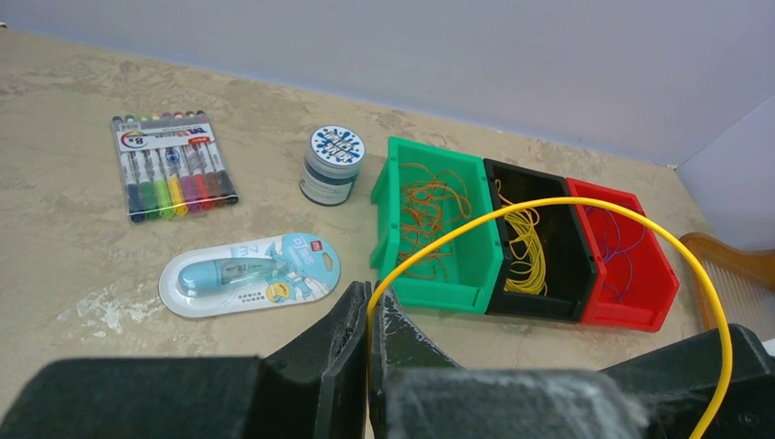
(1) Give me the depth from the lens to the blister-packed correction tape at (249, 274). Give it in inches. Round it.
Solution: 15 in
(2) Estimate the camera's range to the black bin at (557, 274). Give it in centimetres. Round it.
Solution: 48 cm
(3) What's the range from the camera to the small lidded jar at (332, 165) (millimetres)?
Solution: 411 mm
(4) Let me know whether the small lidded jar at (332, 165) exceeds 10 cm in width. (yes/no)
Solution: No
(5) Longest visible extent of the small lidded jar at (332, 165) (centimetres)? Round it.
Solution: 9 cm
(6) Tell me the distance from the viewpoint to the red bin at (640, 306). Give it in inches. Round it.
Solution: 20 in
